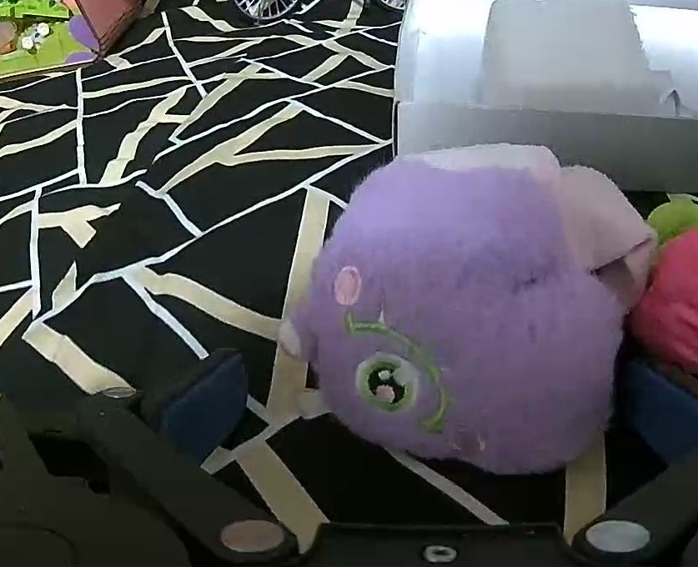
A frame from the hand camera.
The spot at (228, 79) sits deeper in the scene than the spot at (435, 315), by 8.5 in.
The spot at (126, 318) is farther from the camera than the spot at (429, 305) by 2.5 in.
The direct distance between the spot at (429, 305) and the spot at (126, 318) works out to 4.3 in.
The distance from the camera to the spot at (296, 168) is 10.4 in.
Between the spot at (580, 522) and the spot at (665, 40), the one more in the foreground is the spot at (580, 522).
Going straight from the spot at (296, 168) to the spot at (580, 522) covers 7.3 in.
